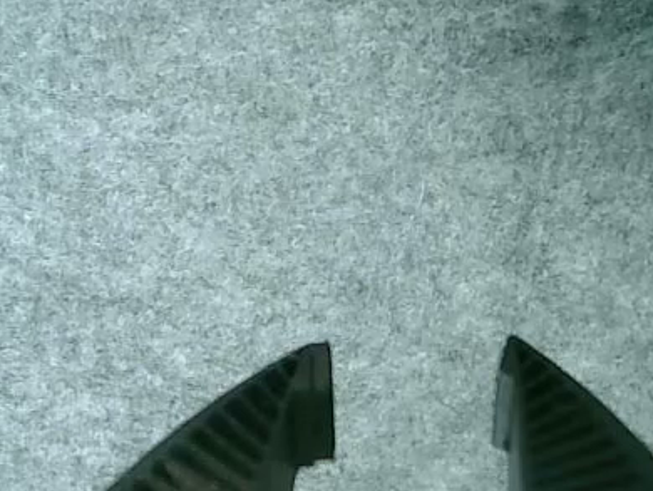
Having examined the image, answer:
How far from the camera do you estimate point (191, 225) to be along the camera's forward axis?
0.751ft

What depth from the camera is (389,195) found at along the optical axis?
21.6 cm

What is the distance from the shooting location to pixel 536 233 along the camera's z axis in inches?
8.32

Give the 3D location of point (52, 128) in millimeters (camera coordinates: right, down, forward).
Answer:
(-80, -34, 227)

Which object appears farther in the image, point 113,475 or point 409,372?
point 113,475

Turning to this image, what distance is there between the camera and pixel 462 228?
0.215 meters

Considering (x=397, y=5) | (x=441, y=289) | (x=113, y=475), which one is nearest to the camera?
(x=397, y=5)

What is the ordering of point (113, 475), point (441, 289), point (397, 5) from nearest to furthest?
1. point (397, 5)
2. point (441, 289)
3. point (113, 475)

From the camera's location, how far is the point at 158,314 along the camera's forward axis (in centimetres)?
24.0

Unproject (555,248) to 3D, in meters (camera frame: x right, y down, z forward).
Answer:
(0.065, 0.001, 0.211)

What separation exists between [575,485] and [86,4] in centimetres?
18.4

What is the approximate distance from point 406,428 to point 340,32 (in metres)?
0.122

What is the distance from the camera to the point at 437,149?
209 mm

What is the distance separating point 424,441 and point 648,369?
0.235 ft

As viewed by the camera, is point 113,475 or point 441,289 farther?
point 113,475

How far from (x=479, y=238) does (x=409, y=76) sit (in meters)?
0.050

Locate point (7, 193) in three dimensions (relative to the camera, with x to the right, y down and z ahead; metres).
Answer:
(-0.096, -0.016, 0.236)

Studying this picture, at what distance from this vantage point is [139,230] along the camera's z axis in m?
0.232

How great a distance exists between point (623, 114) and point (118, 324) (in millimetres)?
163

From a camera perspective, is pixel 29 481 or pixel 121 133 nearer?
pixel 121 133

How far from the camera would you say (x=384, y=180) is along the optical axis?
21.4 centimetres

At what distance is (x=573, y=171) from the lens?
0.204m
